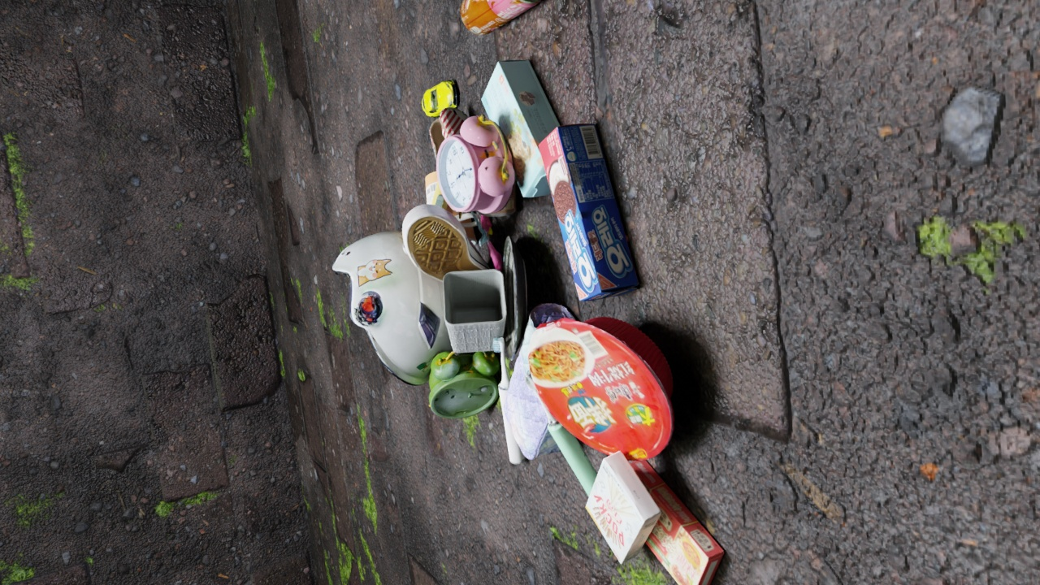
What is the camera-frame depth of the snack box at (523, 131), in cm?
98.5
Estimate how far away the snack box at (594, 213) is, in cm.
88.9
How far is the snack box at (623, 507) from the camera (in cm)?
89.2
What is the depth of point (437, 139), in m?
1.13
